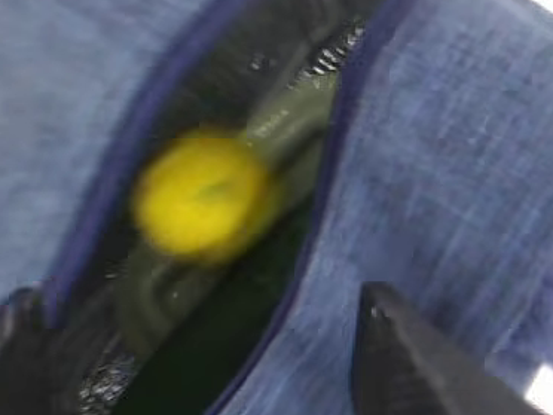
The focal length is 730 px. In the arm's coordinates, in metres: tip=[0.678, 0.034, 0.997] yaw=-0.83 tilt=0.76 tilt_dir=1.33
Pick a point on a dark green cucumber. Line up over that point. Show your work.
Dark green cucumber: at (295, 121)
Spot straight below the gripper: (419, 323)
Offset right in the image ≈ 0.007 m, ignoring height (the point only appears left of the landing spot because of the viewpoint)
Offset up in the image ≈ 0.045 m
Image right, in the arm's axes = (cos(yaw), sin(yaw)) = (cos(-0.83), sin(-0.83)) = (0.675, -0.738)
Image up, in the arm's axes = (-sin(yaw), cos(yaw)) = (0.738, 0.675)
Move = offset right * image right + offset up * image up = 0.007 * (0.675, -0.738) + 0.045 * (0.738, 0.675) = (0.038, 0.025) m
Target = tip + move = (0.678, 0.034) + (0.038, 0.025) = (0.716, 0.059) m
Length of the move = sqrt(0.038^2 + 0.025^2) = 0.045 m
Lined up already (within 0.02 m)? 0.045 >= 0.02, so no
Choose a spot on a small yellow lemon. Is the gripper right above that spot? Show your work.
Small yellow lemon: at (199, 194)
Spot straight below the gripper: (419, 323)
Offset right in the image ≈ -0.011 m
Offset up in the image ≈ 0.029 m
Image right, in the arm's axes = (cos(yaw), sin(yaw)) = (cos(-0.83), sin(-0.83)) = (0.675, -0.738)
Image up, in the arm's axes = (-sin(yaw), cos(yaw)) = (0.738, 0.675)
Move = offset right * image right + offset up * image up = -0.011 * (0.675, -0.738) + 0.029 * (0.738, 0.675) = (0.014, 0.028) m
Target = tip + move = (0.678, 0.034) + (0.014, 0.028) = (0.692, 0.062) m
Length of the move = sqrt(0.014^2 + 0.028^2) = 0.031 m
Lined up (within 0.02 m)? 0.031 >= 0.02, so no
